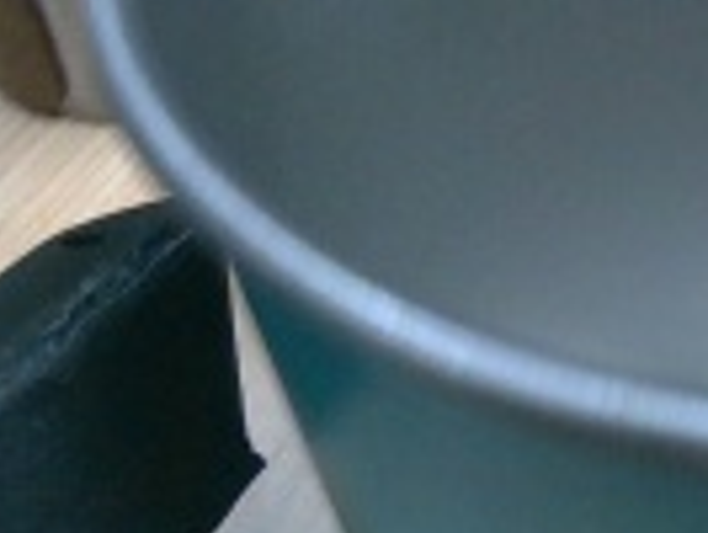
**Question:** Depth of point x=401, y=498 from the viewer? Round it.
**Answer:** 0.07m or so.

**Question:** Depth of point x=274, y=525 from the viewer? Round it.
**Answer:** 0.17m or so.

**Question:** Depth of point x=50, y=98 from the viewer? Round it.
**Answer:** 0.22m or so.

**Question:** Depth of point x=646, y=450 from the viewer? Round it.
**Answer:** 0.05m or so.

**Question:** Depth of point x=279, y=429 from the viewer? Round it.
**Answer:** 0.18m or so.

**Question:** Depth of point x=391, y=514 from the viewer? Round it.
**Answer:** 0.08m or so.

